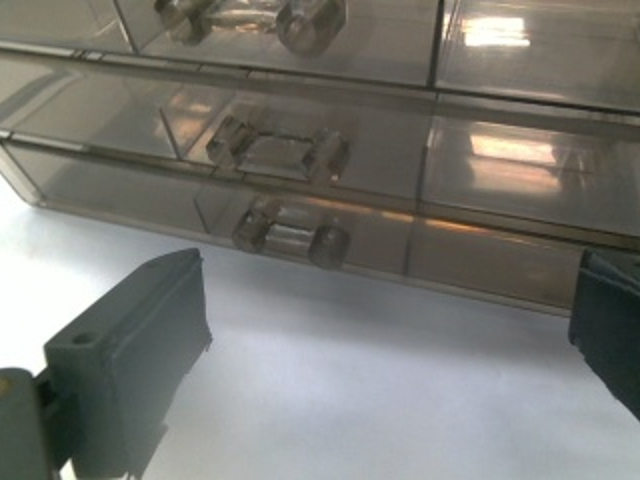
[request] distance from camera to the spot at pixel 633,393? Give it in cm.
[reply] 7.3
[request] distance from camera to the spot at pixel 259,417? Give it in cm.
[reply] 12.0
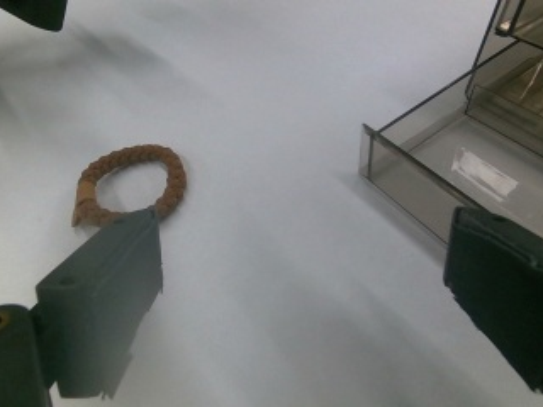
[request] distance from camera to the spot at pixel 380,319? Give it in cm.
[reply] 13.0
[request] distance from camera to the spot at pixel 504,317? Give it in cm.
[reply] 7.4
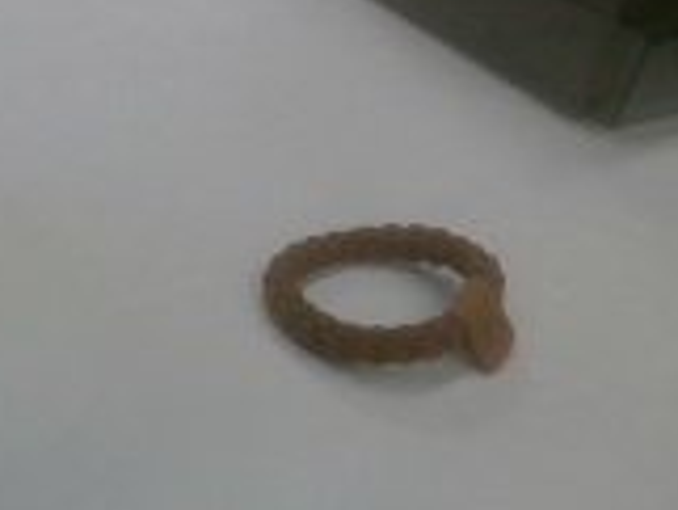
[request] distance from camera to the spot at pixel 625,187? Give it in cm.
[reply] 29.8
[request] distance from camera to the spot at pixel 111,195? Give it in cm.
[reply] 23.9
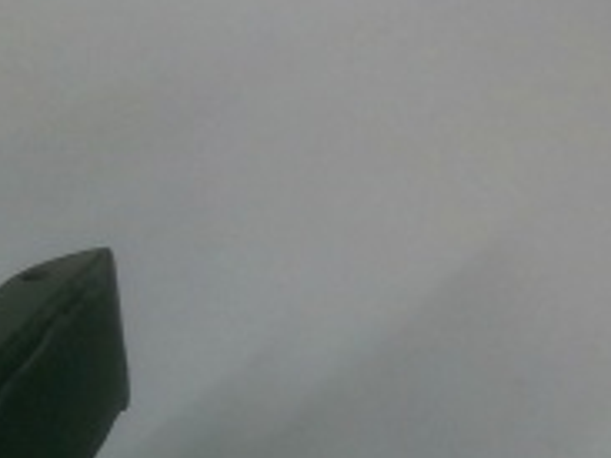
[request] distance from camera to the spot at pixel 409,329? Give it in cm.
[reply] 14.4
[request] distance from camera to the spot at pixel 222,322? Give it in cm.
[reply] 14.1
